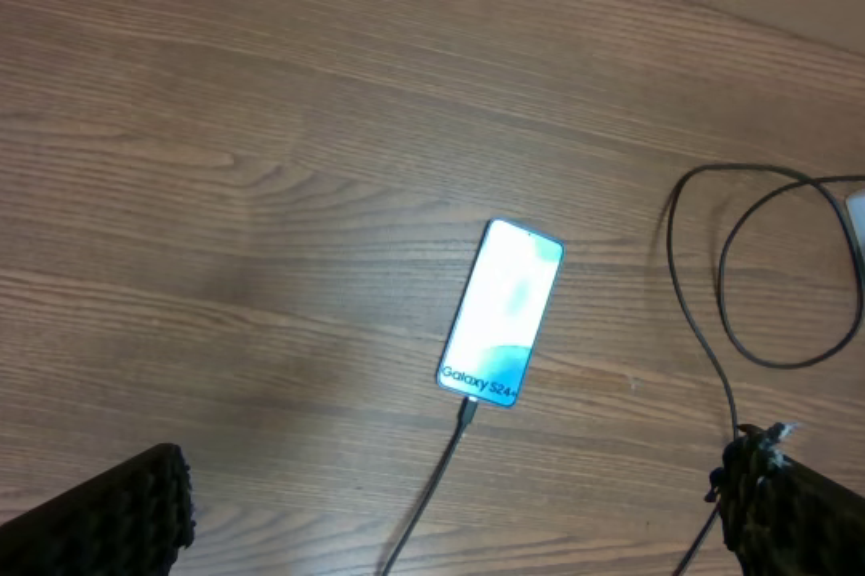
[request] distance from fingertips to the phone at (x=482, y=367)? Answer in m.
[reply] Approximately 0.368 m.
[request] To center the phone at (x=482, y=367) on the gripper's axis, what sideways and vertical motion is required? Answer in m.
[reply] 0.038 m to the right, 0.192 m down.
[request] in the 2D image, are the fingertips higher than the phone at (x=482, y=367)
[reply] No.
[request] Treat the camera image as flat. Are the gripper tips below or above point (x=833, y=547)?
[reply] Above.
